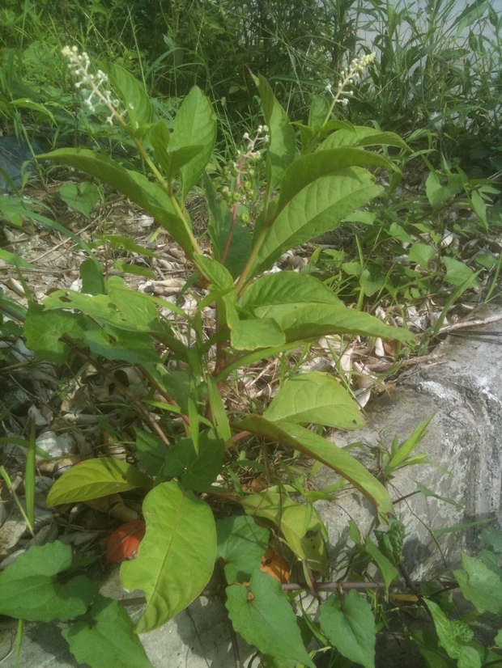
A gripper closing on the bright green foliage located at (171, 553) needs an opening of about six centimetres.
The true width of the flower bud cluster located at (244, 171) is three centimetres.
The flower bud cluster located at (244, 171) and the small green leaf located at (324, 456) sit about thirty centimetres from each other.
